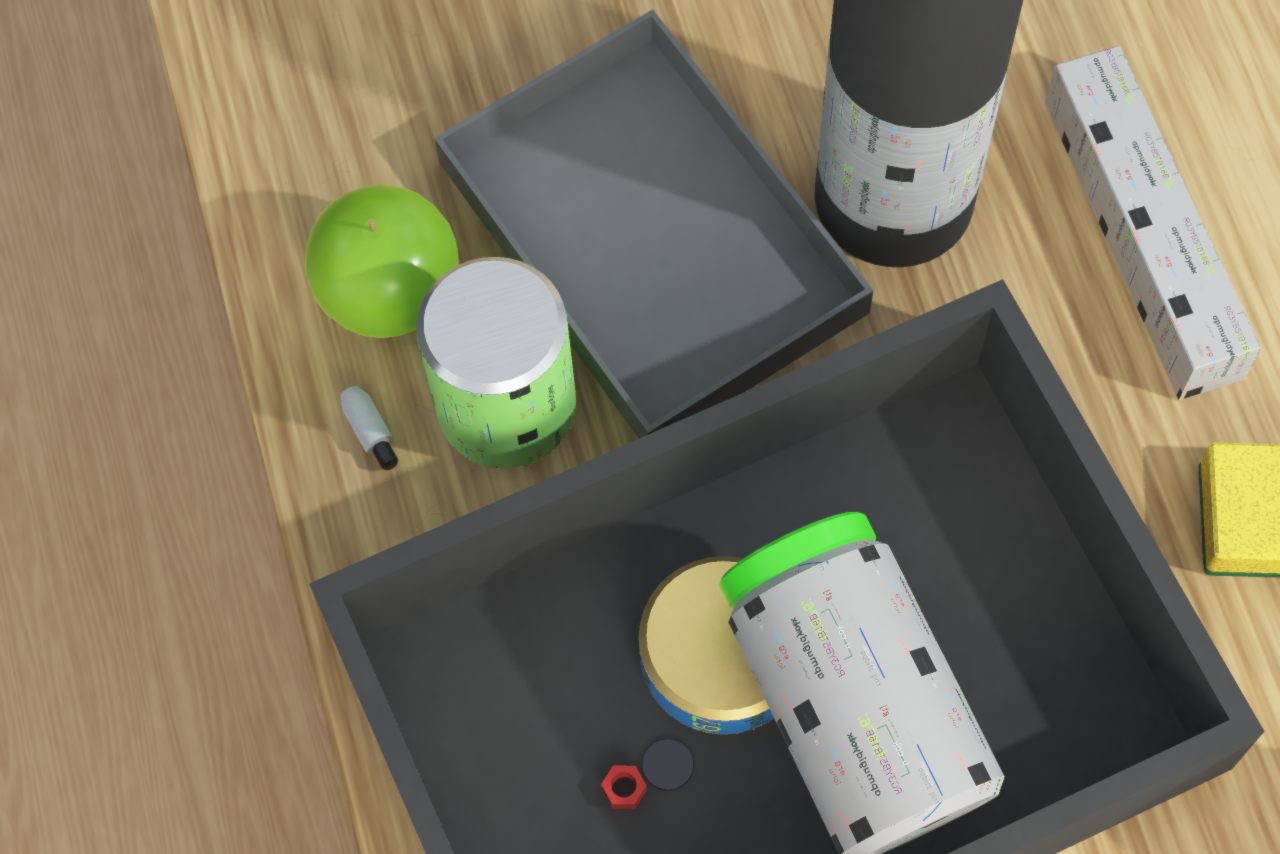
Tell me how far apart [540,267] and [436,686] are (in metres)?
0.240

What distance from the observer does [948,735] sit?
1.097 m

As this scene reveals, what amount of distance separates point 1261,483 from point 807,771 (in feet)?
0.956

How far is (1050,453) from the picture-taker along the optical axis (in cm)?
122.4

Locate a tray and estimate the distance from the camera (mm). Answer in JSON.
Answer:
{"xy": [654, 226], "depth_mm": 1314}

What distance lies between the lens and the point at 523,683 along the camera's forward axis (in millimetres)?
1219

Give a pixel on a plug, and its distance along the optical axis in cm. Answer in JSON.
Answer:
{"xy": [369, 426], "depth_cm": 125.9}

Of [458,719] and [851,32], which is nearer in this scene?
[851,32]

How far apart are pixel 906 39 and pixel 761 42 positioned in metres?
0.277

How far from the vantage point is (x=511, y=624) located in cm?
123.1

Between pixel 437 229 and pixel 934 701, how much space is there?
1.193 feet

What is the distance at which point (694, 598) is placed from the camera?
3.928 ft

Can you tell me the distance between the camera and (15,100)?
6.968 ft

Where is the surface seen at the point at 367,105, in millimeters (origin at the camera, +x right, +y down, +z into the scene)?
(-153, -180, 1349)

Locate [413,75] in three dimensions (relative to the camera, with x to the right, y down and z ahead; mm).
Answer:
(-128, -198, 1356)

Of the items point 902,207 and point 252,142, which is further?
point 252,142

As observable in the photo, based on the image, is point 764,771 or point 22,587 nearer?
point 764,771

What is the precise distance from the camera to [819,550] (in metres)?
1.119

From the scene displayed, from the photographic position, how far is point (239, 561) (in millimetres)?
1959
